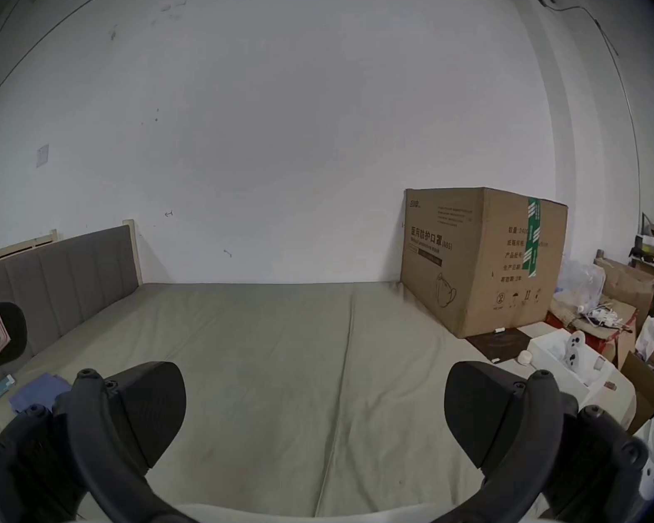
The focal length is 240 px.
Q1. what is distance between the surface at (111, 333) and the surface at (469, 336)
(Unit: centimetres) Answer in JSON.
A1. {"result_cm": 129.3}

Q2. Taking the surface at (469, 336) as the reference, how far behind it is the surface at (345, 49) in depth, in centimetres? Answer in JSON.
A2. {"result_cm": 20.6}

Q3. In this picture, how far from the camera is the surface at (474, 299), in centimetres? Answer in JSON.
A3. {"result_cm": 67.7}

Q4. Does the surface at (277, 336) lie beyond 94 cm of the camera? Answer in JSON.
A4. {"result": false}

Q5. need distance the surface at (376, 210) to the surface at (426, 162)
(Unit: centimetres) Answer in JSON.
A5. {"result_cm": 39.3}

